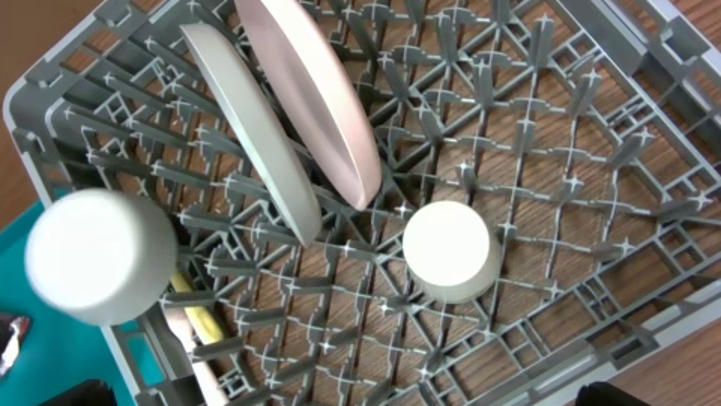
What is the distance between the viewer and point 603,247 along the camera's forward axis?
388 millimetres

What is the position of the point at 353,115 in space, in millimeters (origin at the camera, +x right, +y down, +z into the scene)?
(-4, -51, 286)

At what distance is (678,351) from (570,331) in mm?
81

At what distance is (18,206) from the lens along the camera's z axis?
0.577 meters

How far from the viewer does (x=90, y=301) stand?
0.368 m

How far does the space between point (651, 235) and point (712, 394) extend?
129 mm

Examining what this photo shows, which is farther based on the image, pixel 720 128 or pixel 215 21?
pixel 215 21

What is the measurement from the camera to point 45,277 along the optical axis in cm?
36.8

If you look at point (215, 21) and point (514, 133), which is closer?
point (514, 133)

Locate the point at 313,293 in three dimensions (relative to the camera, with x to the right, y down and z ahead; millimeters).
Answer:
(-45, 86, 458)

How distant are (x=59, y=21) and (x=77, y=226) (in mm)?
319

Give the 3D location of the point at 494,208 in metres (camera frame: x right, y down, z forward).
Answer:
(0.115, 0.005, 0.424)

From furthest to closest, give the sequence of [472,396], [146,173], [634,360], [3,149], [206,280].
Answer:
1. [3,149]
2. [146,173]
3. [206,280]
4. [472,396]
5. [634,360]

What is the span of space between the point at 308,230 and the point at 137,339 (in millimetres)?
242

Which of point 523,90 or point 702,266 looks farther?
point 523,90

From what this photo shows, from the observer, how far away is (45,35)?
564 millimetres

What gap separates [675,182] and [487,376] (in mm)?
213

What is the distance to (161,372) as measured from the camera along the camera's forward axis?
45.0cm

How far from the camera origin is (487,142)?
427 millimetres

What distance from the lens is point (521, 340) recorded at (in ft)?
1.310

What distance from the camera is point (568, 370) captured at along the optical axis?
13.38 inches

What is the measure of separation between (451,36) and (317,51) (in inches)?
6.94

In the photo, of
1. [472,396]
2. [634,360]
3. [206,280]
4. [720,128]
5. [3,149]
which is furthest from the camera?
[3,149]
